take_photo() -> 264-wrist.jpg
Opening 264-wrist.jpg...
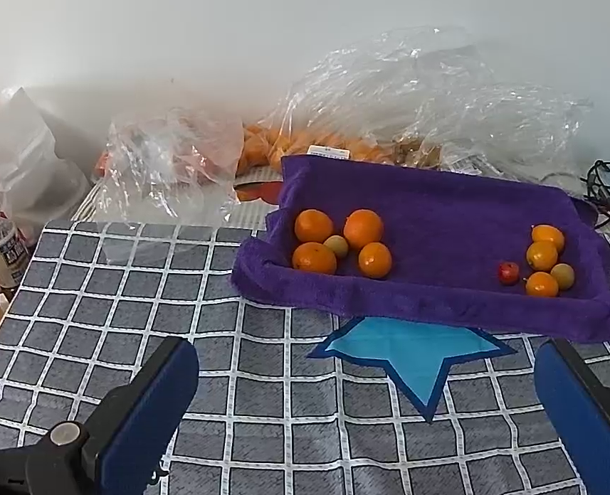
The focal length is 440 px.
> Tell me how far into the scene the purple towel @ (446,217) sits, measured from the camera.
Somewhere near 19.4 inches.
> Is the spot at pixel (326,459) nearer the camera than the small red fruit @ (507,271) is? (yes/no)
Yes
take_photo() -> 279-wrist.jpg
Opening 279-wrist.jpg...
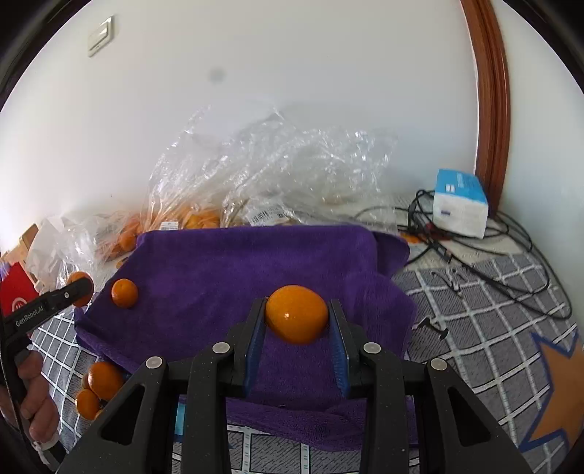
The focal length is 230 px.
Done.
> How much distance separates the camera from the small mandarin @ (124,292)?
Roughly 8.8 inches.
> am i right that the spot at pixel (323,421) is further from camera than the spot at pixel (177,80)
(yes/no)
No
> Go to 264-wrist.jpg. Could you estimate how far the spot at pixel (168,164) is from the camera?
Its depth is about 19.6 inches.
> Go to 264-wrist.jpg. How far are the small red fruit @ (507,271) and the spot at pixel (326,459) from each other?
It comes to 9.9 inches.
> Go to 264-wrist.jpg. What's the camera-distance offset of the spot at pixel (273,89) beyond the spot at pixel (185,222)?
I'd say 5.6 inches.
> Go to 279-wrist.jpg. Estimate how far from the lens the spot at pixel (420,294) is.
It's 7.7 inches away.
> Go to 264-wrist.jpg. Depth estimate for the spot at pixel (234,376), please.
That's 13.1 inches.
